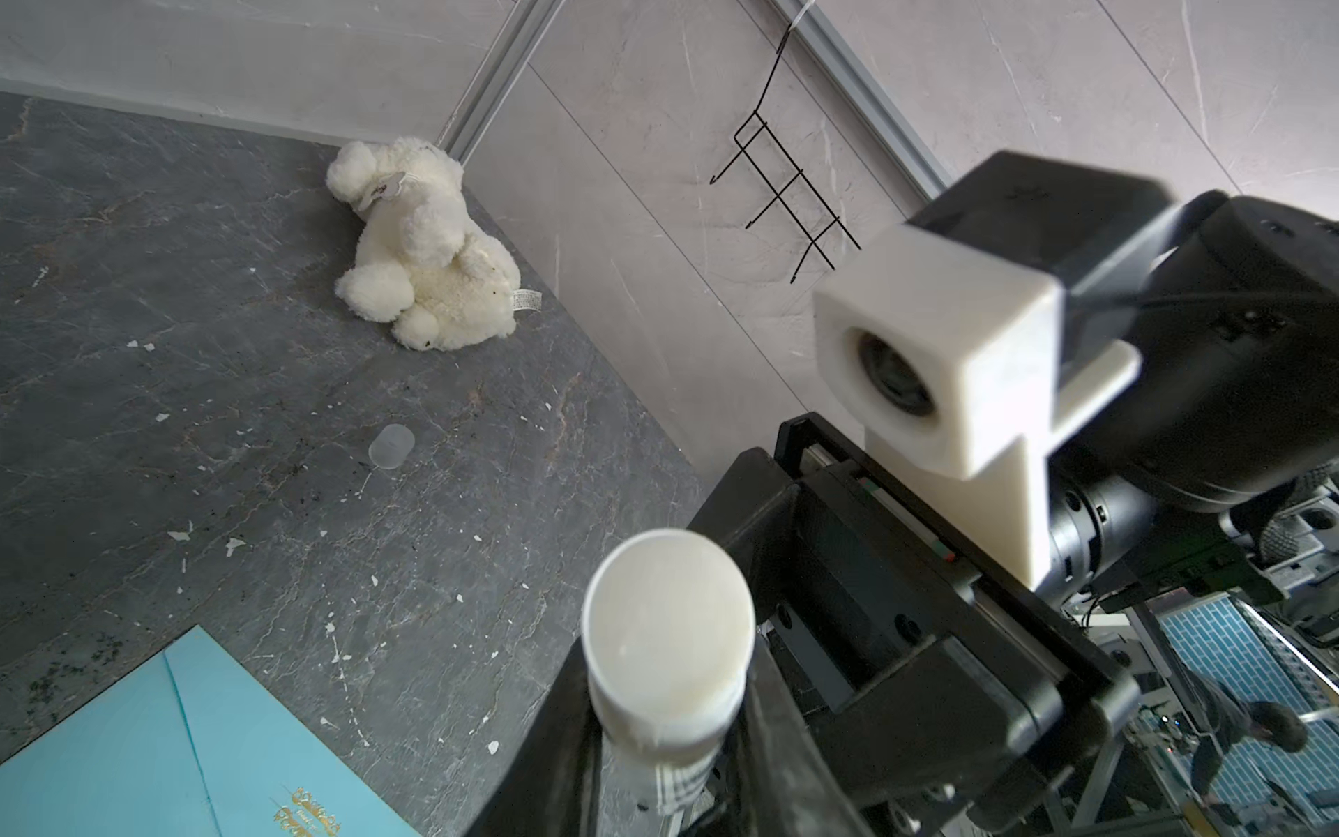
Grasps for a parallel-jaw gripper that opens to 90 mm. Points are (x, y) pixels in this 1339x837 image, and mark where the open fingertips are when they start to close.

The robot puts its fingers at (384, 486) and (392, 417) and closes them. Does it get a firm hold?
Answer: Yes

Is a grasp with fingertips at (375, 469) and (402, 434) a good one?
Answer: Yes

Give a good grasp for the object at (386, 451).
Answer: [[347, 423], [429, 474]]

